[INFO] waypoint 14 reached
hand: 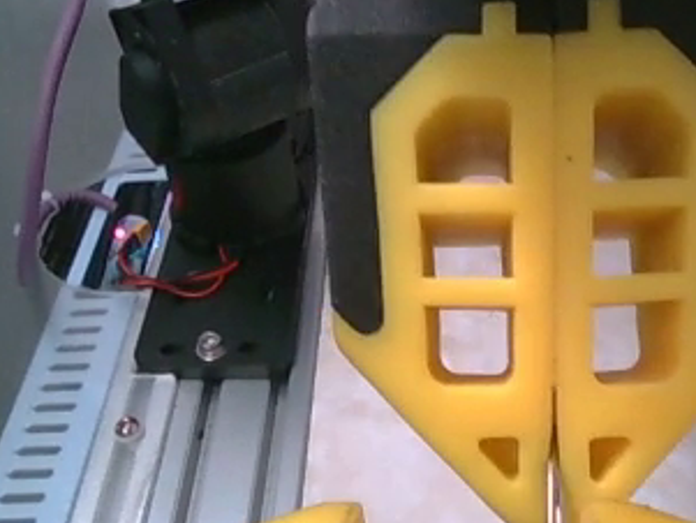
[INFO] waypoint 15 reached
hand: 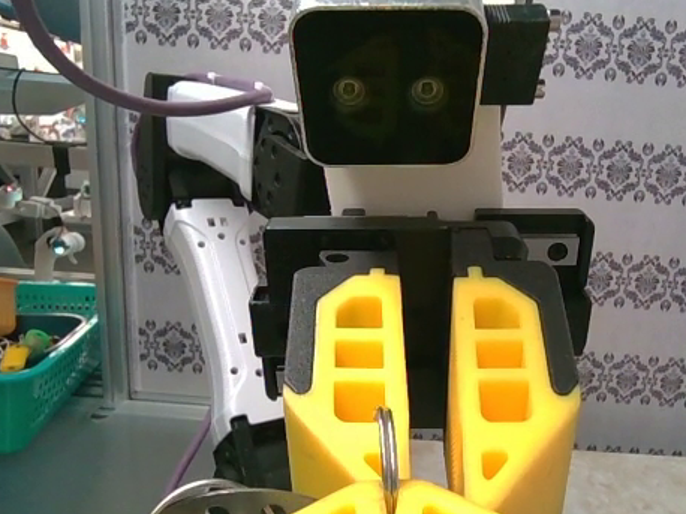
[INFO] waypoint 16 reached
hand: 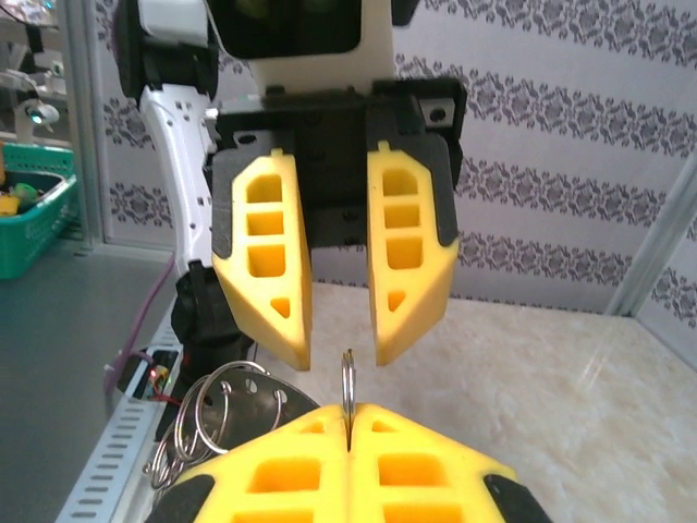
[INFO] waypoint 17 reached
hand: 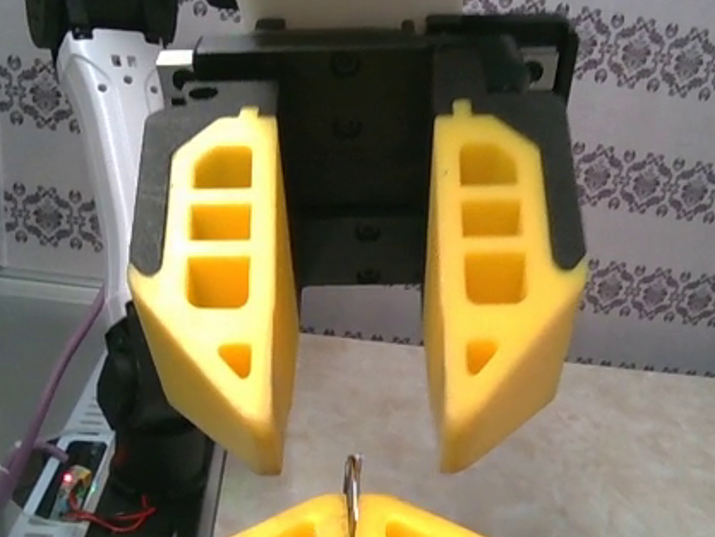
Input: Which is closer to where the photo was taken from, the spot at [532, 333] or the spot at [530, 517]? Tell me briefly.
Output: It's the spot at [532, 333].
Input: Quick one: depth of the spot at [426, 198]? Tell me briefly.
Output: About 16.7 cm.
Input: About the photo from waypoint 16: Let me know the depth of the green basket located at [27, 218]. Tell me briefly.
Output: Estimated at 52.7 cm.
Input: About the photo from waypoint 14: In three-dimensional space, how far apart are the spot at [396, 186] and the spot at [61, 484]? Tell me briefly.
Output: Best guess: 32.8 cm.
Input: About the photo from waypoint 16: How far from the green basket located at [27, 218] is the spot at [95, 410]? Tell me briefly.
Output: Straight line: 27.1 cm.
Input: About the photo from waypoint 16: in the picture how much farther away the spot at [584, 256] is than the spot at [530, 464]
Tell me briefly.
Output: My estimate is 37.7 cm.
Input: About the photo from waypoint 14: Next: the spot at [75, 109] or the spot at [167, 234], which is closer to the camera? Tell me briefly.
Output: Going with the spot at [167, 234].
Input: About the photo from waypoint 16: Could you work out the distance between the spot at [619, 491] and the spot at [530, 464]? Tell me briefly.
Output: My estimate is 9.4 cm.
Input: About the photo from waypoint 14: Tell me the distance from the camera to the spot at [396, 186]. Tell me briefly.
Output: The depth is 9.9 cm.
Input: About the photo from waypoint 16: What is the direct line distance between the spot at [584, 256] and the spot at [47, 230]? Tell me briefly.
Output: Roughly 93.8 cm.
